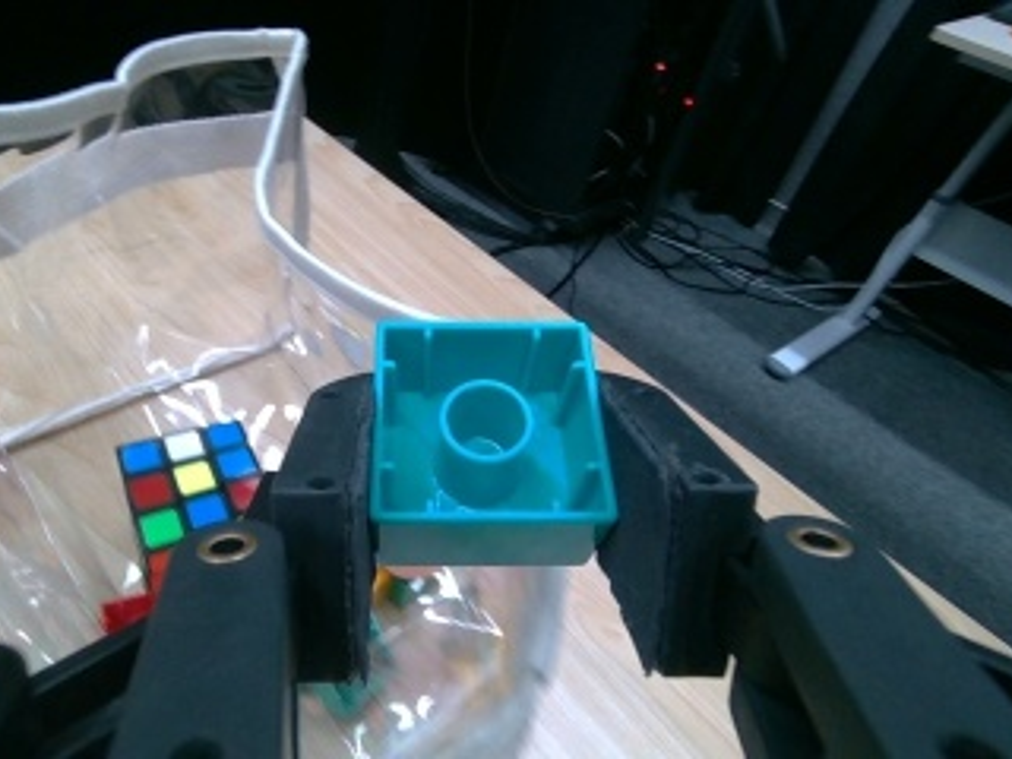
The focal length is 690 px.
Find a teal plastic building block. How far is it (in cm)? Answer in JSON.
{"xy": [488, 456], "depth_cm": 9.2}
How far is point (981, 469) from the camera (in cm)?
148.7
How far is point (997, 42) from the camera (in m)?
1.16
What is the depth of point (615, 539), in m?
0.09
